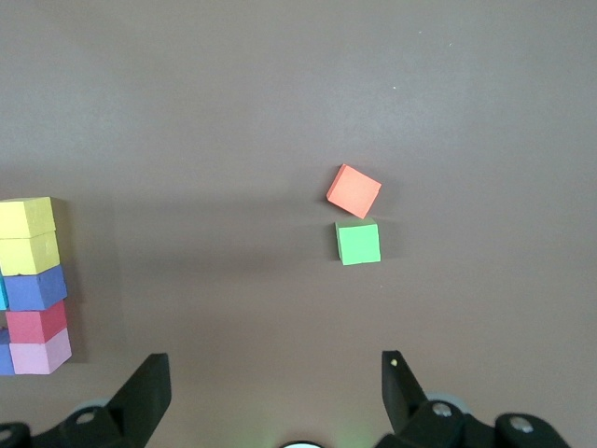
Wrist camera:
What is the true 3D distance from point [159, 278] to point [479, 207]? about 562 millimeters
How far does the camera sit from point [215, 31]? about 552 millimeters
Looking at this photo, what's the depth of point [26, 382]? about 699 millimeters
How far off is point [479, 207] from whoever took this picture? about 589 millimeters
